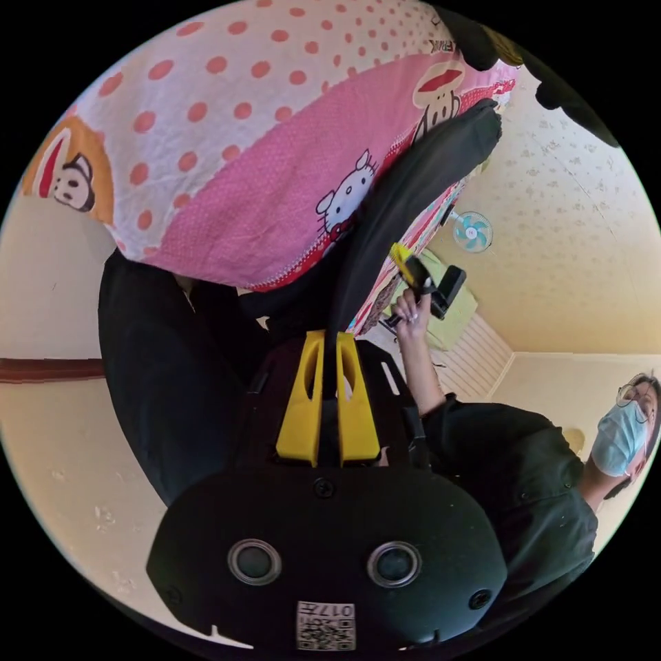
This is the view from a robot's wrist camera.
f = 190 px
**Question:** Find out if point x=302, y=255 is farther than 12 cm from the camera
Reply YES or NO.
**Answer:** YES.

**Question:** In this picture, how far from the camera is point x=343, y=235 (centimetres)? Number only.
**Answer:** 17.4

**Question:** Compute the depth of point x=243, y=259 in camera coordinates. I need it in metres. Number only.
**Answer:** 0.112

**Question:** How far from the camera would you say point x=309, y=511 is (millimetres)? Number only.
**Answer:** 40

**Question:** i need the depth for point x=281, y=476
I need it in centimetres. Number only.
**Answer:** 4.8

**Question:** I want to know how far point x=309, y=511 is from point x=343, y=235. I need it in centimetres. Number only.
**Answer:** 20.0

